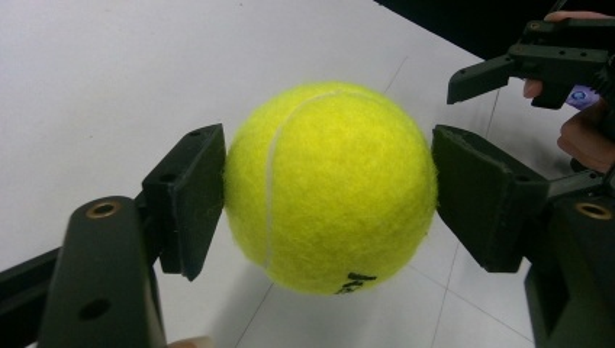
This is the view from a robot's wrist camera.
Is the tennis ball's width under 0.12 m?
A: Yes
B: No
A
What is the depth value of the tennis ball?
A: 0.134 m
B: 0.079 m
B
